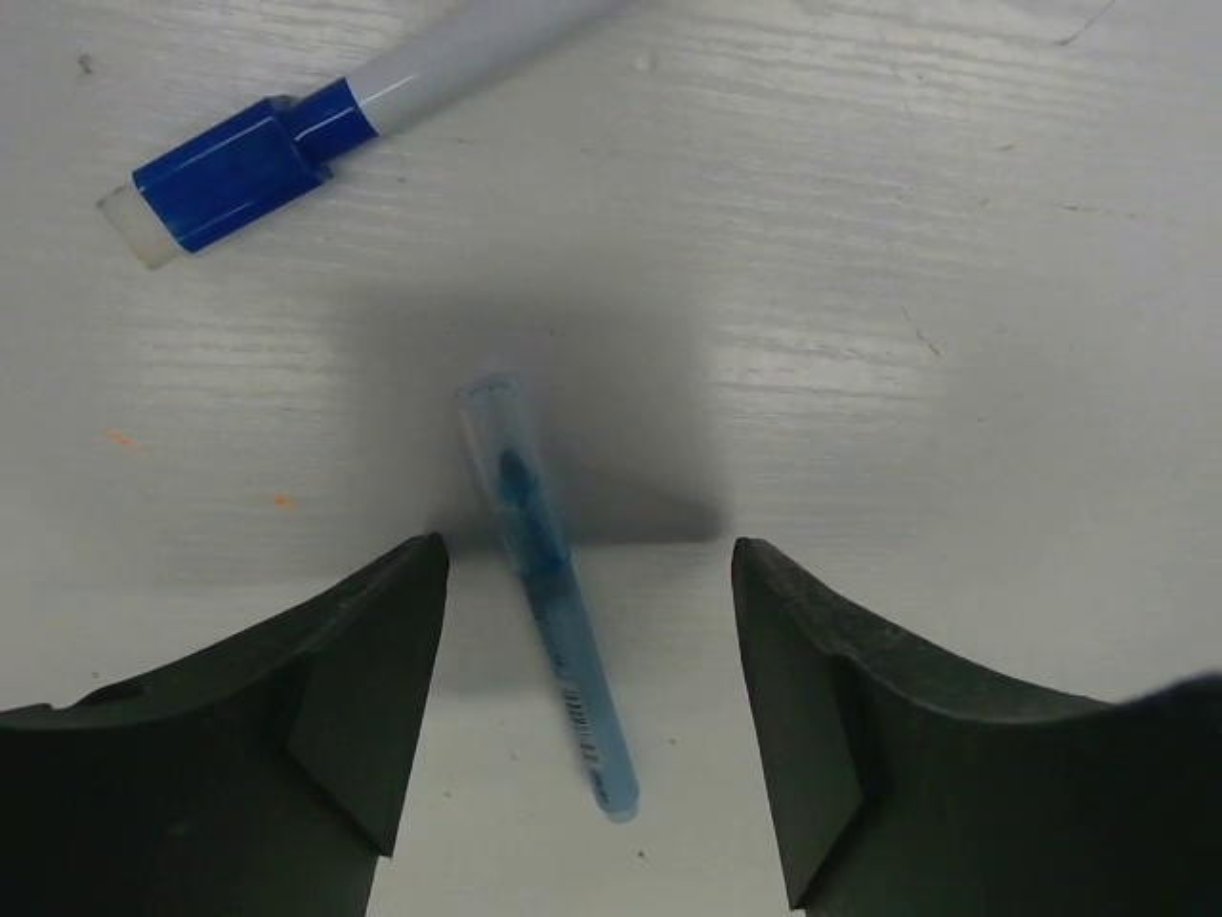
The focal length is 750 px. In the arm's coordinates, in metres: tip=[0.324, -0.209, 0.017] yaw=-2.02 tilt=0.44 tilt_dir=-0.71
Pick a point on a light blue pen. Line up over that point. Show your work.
Light blue pen: pixel (499, 438)
Spot straight below the gripper: (585, 538)
Error right in the picture ~ -0.015 m
Error up in the picture ~ 0.025 m
Picture right, in the arm's axes = (cos(yaw), sin(yaw)) = (cos(-2.02), sin(-2.02)) = (-0.434, -0.901)
Picture up, in the arm's axes = (-sin(yaw), cos(yaw)) = (0.901, -0.434)
Move = error right * picture right + error up * picture up = -0.015 * (-0.434, -0.901) + 0.025 * (0.901, -0.434) = (0.029, 0.003) m
Target = tip + move = (0.324, -0.209) + (0.029, 0.003) = (0.353, -0.206) m
Length of the move = sqrt(0.029**2 + 0.003**2) = 0.029 m
Already lined up (within 0.02 m)? 0.029 >= 0.02, so no
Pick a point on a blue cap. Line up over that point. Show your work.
Blue cap: pixel (252, 163)
Spot straight below the gripper: (585, 538)
Error right in the picture ~ -0.046 m
Error up in the picture ~ 0.074 m
Picture right, in the arm's axes = (cos(yaw), sin(yaw)) = (cos(-2.02), sin(-2.02)) = (-0.434, -0.901)
Picture up, in the arm's axes = (-sin(yaw), cos(yaw)) = (0.901, -0.434)
Move = error right * picture right + error up * picture up = -0.046 * (-0.434, -0.901) + 0.074 * (0.901, -0.434) = (0.087, 0.009) m
Target = tip + move = (0.324, -0.209) + (0.087, 0.009) = (0.411, -0.200) m
Length of the move = sqrt(0.087**2 + 0.009**2) = 0.087 m
Already lined up (within 0.02 m)? 0.087 >= 0.02, so no
